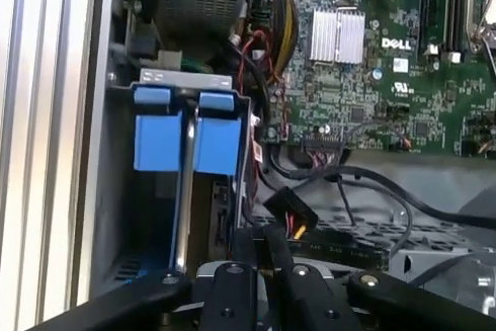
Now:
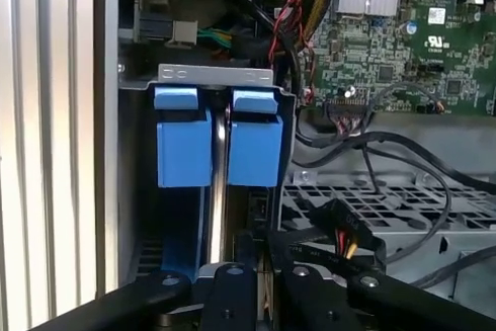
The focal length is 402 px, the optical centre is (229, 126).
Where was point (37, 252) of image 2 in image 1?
[31, 274]
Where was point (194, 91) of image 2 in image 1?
[168, 91]
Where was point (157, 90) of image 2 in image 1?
[138, 89]
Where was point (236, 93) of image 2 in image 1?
[202, 94]
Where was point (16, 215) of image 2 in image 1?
[16, 235]
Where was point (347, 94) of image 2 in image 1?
[321, 130]
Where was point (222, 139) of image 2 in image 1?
[191, 136]
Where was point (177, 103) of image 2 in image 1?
[153, 98]
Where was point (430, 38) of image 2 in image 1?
[396, 84]
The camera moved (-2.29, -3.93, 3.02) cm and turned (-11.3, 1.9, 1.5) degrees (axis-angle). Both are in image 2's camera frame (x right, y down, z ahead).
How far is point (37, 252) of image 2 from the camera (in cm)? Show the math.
In image 1: (31, 274)
Lens distortion: small
Corrected for the turn = (31, 274) rotated by (11.3, -1.9, -1.5) degrees = (28, 196)
Shift in y = 196 - 252 = -56 px
Pixels from centre = 196 - 126 = 70 px
Depth = (focal length * move down - pixels from centre * move ahead) / shift = (402 * (-3.93) - 70 * 3.02) / (-56) = (-1579.86 - 211.4) / (-56) = -1791.26 / (-56) = 32.0 cm
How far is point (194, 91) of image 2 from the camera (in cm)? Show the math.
In image 1: (168, 91)
Lens distortion: small
Corrected for the turn = (168, 91) rotated by (11.3, -1.9, -1.5) degrees = (150, 10)
Shift in y = 10 - 91 = -81 px
Pixels from centre = 10 - 126 = -116 px
Depth = (focal length * move down - pixels from centre * move ahead) / shift = (402 * (-3.93) - (-116) * 3.02) / (-81) = (-1579.86 - (-350.32)) / (-81) = -1229.54 / (-81) = 15.2 cm
